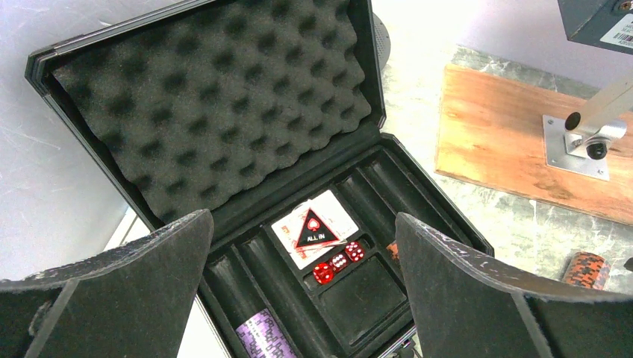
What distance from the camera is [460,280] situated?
0.08 metres

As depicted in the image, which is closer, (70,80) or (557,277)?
(70,80)

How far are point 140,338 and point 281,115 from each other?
1.015 ft

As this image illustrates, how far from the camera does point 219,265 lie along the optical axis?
1.281 ft

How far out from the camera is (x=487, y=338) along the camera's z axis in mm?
70

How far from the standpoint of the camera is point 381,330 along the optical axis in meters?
0.36

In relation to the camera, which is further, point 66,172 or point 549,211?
point 549,211

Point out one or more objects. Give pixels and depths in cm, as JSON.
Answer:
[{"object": "purple chip roll", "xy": [261, 337], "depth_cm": 33.1}]

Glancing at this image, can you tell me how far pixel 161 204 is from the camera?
33.6 cm

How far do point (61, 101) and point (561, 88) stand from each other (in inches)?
29.35

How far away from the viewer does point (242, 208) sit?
0.37 metres

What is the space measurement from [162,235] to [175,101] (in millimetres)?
238

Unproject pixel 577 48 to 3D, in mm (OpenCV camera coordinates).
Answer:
(458, -232, 558)

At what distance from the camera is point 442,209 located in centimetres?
42.2

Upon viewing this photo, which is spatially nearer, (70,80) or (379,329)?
(70,80)

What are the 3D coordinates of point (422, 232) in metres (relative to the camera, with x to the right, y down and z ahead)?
(0.038, 0.018, 0.114)

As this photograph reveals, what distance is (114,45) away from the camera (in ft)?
0.86

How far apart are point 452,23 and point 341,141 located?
362 mm
